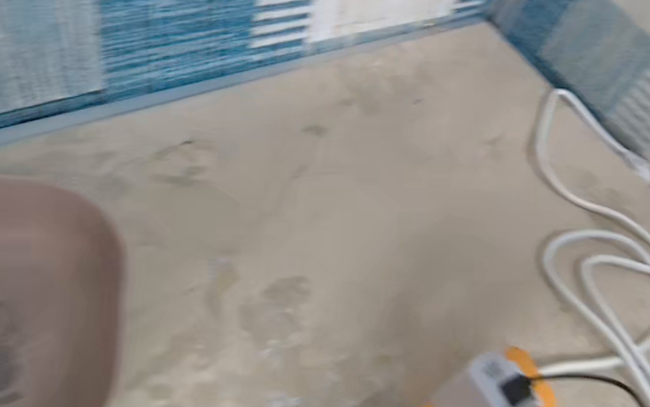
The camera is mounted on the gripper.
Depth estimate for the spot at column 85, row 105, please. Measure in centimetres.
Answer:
About 42.3 cm.
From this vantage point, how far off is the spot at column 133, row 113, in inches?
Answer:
About 16.1 in.
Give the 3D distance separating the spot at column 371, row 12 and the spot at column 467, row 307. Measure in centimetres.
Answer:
About 34.6 cm.
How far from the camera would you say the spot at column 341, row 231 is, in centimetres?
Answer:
About 39.1 cm.
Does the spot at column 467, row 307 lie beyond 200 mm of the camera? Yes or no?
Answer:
Yes.
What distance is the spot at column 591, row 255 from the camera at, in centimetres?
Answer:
About 45.4 cm.
